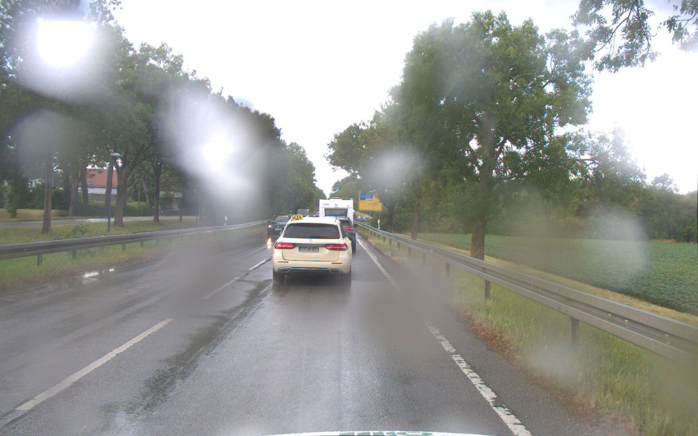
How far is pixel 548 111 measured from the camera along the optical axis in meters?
19.5

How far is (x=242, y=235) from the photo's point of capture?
42.0 metres

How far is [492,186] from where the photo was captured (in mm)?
20937

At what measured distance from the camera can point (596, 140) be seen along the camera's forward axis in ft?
71.5

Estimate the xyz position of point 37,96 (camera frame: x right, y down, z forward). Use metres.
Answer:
(-15.34, -5.43, 28.44)

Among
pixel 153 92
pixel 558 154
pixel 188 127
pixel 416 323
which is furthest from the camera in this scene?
pixel 188 127

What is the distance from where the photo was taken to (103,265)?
1658 cm

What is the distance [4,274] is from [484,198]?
578 inches

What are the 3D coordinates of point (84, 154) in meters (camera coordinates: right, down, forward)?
(-14.51, -3.06, 31.58)

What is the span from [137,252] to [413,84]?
1109 centimetres

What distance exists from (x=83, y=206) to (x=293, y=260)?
238 feet

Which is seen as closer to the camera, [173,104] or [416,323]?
[416,323]

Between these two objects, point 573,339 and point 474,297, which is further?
point 474,297

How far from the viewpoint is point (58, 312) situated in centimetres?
898

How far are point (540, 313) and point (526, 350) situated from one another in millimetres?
2511

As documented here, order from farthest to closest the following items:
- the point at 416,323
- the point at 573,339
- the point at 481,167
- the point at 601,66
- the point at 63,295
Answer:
the point at 481,167
the point at 63,295
the point at 601,66
the point at 416,323
the point at 573,339

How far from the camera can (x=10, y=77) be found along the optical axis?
3133 centimetres

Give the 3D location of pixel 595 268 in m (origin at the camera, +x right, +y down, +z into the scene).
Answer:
(12.99, 2.77, 31.64)

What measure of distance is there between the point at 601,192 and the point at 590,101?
3965mm

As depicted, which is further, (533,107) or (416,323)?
(533,107)

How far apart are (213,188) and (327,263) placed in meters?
40.3

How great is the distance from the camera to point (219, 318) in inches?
337

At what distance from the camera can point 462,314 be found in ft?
29.7
